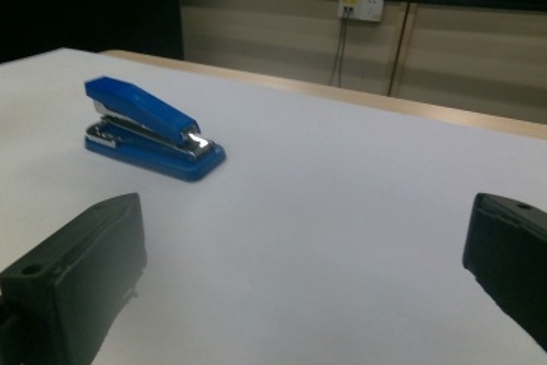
> Is the width of the blue stapler above 1 inch? (Y/N)
Y
